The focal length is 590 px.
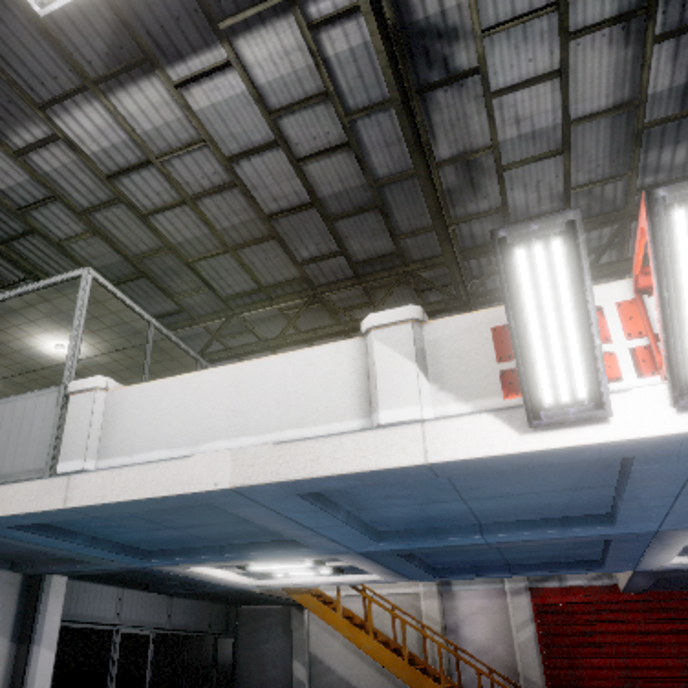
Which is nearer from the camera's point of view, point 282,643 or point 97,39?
point 97,39

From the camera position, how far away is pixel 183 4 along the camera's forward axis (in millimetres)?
6904

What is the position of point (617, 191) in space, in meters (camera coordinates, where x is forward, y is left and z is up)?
(10.24, -4.37, 2.44)

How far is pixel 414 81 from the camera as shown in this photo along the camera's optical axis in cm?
810

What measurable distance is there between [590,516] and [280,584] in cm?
732

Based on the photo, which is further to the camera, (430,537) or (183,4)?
(430,537)

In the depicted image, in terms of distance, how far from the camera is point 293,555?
905 centimetres

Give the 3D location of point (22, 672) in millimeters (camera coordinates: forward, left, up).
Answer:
(9705, 5814, -5952)

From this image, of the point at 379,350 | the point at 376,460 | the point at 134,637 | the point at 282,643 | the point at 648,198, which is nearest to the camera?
the point at 648,198

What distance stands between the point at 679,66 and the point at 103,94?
7547 millimetres

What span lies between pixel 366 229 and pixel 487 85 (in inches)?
126

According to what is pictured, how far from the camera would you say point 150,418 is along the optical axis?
20.8ft

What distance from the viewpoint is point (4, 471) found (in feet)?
21.9

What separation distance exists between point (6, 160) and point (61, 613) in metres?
8.29

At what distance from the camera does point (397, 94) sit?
6.85 meters

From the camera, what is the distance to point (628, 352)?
197 inches

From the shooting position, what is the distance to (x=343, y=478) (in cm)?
536

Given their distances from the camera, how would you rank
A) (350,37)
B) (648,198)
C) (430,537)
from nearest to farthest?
(648,198)
(350,37)
(430,537)

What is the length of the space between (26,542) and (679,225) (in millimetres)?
8398

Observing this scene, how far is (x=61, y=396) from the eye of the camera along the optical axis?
691cm

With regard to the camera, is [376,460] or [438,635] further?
[438,635]

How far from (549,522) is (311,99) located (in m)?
6.41

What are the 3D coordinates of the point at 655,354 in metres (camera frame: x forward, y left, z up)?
(4.88, -2.40, -0.10)
